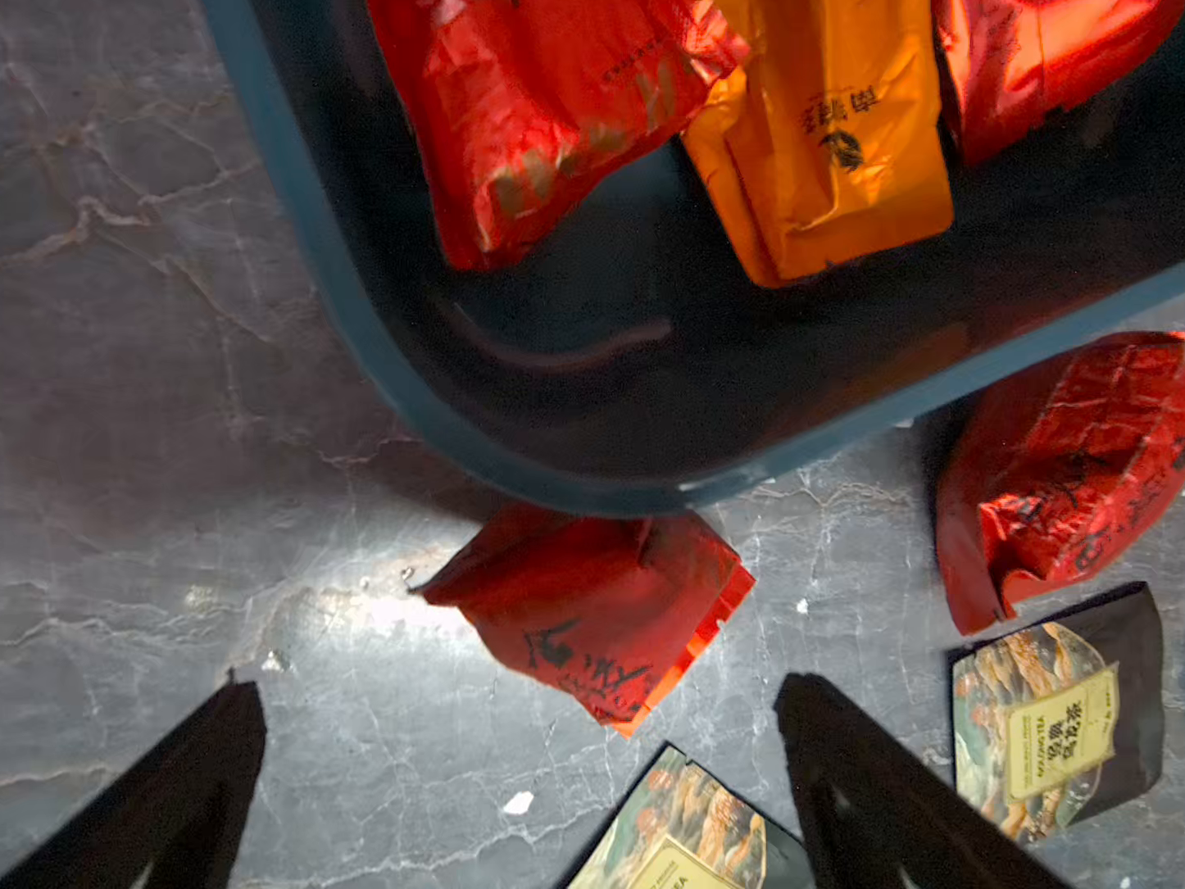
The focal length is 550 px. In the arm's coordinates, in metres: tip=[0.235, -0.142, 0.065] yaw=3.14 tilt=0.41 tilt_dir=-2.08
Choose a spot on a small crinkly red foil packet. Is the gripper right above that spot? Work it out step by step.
Small crinkly red foil packet: pixel (592, 612)
Spot straight below the gripper: (509, 659)
Gap right in the picture ≈ 0.014 m
Gap up in the picture ≈ 0.011 m
Picture right, in the arm's axes = (cos(yaw), sin(yaw)) = (cos(3.14), sin(3.14)) = (-1.000, 0.002)
Picture up, in the arm's axes = (-sin(yaw), cos(yaw)) = (-0.002, -1.000)
Move = gap right · picture right + gap up · picture up = 0.014 · (-1.000, 0.002) + 0.011 · (-0.002, -1.000) = (-0.014, -0.011) m
Target = tip + move = (0.235, -0.142) + (-0.014, -0.011) = (0.221, -0.153) m
Distance to move = √((-0.014)² + (-0.011)²) = 0.018 m
Lined up (within 0.02 m)? 0.018 < 0.02, so yes
